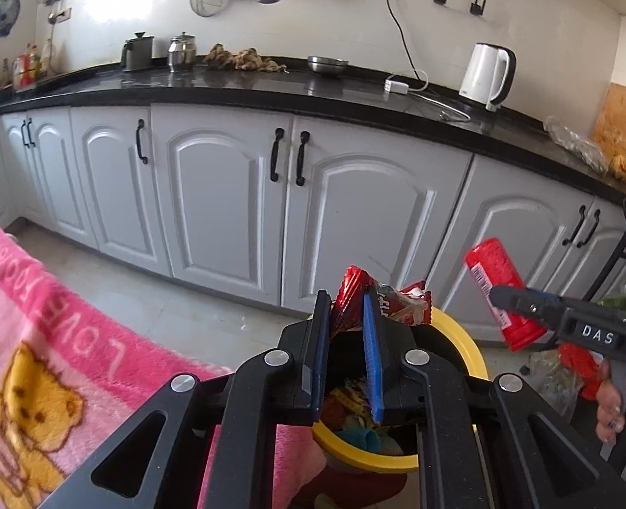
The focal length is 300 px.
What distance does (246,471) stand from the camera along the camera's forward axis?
0.044 meters

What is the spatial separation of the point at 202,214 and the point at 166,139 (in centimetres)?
23.0

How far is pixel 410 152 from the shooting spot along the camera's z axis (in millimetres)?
586

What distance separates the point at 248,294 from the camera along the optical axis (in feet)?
3.162

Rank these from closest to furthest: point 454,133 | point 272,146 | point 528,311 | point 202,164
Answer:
point 528,311, point 454,133, point 272,146, point 202,164

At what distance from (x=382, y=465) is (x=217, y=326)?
2.736 ft

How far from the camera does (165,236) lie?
888 mm

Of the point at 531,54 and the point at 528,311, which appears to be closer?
the point at 528,311

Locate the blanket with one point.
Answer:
[38, 358]

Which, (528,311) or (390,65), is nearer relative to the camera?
(528,311)

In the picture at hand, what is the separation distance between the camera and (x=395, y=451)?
455mm

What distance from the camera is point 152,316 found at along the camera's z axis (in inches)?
38.42

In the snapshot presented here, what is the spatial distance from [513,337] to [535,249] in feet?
2.140

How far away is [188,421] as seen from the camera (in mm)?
57

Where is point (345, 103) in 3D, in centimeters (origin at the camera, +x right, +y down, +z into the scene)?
(6.0, -29.4, 53.7)

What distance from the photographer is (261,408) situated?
0.060 m

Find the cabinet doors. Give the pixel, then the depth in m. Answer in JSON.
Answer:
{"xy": [225, 201], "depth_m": 0.760}

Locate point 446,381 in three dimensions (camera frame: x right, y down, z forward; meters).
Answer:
(0.032, 0.032, 0.066)

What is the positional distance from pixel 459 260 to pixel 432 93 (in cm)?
57.6
